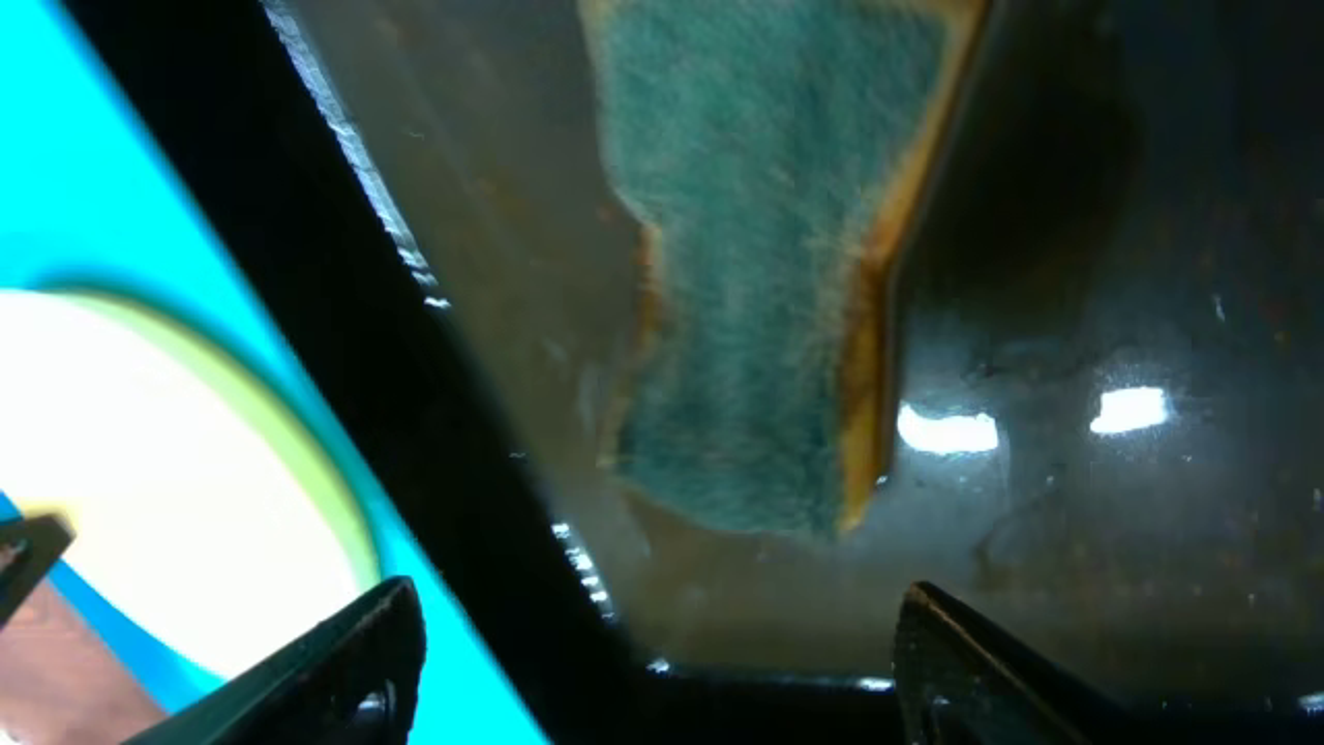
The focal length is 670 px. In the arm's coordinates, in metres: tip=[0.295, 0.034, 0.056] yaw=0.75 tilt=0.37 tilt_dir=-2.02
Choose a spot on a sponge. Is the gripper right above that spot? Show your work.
Sponge: at (756, 270)
Where the gripper would land: (716, 477)
Gap right in the image ≈ 0.004 m
Gap up in the image ≈ 0.040 m
Image right, in the arm's axes = (cos(yaw), sin(yaw)) = (cos(0.75), sin(0.75)) = (0.732, 0.682)
Image up, in the arm's axes = (-sin(yaw), cos(yaw)) = (-0.682, 0.732)
Move = gap right × image right + gap up × image up = 0.004 × (0.732, 0.682) + 0.040 × (-0.682, 0.732) = (-0.024, 0.032) m
Goal = tip + move = (0.295, 0.034) + (-0.024, 0.032) = (0.271, 0.066) m
Distance to move = √((-0.024)² + 0.032²) = 0.040 m
Lined up (within 0.02 m)? 0.040 ≥ 0.02, so no
